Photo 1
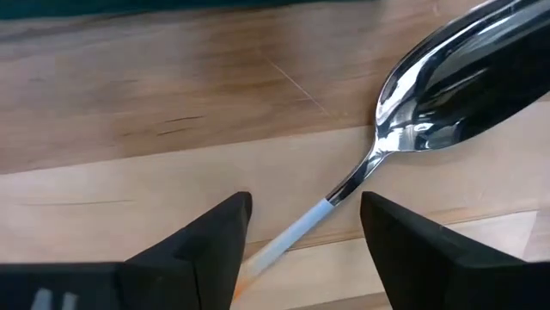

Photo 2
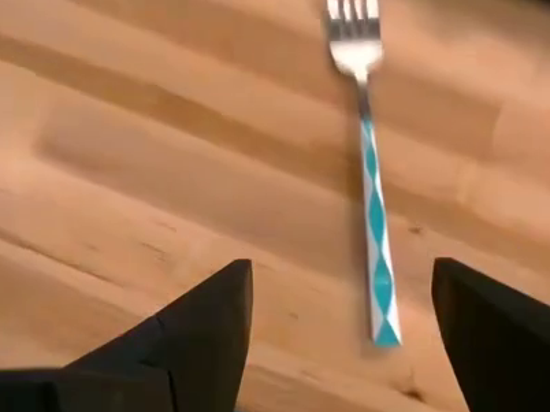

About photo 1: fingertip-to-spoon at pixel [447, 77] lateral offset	Right 48 mm.
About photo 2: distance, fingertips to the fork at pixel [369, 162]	140 mm.
